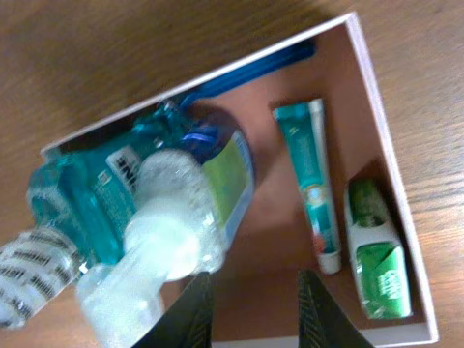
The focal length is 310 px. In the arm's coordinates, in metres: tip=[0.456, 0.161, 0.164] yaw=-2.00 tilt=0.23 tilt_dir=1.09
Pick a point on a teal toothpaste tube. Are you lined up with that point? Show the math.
Teal toothpaste tube: pixel (300, 117)
Where the gripper would land: (296, 136)
Offset right in the image: about 0.001 m
Offset up in the image: about 0.014 m
Image right, in the arm's axes = (cos(yaw), sin(yaw)) = (cos(-2.00), sin(-2.00)) = (-0.416, -0.909)
Image up, in the arm's axes = (-sin(yaw), cos(yaw)) = (0.909, -0.416)
Move = offset right * image right + offset up * image up = 0.001 * (-0.416, -0.909) + 0.014 * (0.909, -0.416) = (0.012, -0.007) m
Target = tip + move = (0.456, 0.161) + (0.012, -0.007) = (0.468, 0.154) m
Distance to move = sqrt(0.012^2 + (-0.007)^2) = 0.014 m
Lined up (within 0.02 m)? 0.014 < 0.02, so yes
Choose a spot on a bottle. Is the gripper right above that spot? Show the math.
Bottle: pixel (80, 192)
Where the gripper would land: (296, 136)
Offset right in the image: about -0.096 m
Offset up in the image: about -0.001 m
Image right, in the arm's axes = (cos(yaw), sin(yaw)) = (cos(-2.00), sin(-2.00)) = (-0.416, -0.909)
Image up, in the arm's axes = (-sin(yaw), cos(yaw)) = (0.909, -0.416)
Move = offset right * image right + offset up * image up = -0.096 * (-0.416, -0.909) + (-0.001) * (0.909, -0.416) = (0.039, 0.088) m
Target = tip + move = (0.456, 0.161) + (0.039, 0.088) = (0.495, 0.249) m
Distance to move = sqrt(0.039^2 + 0.088^2) = 0.096 m
Lined up (within 0.02 m)? 0.096 >= 0.02, so no
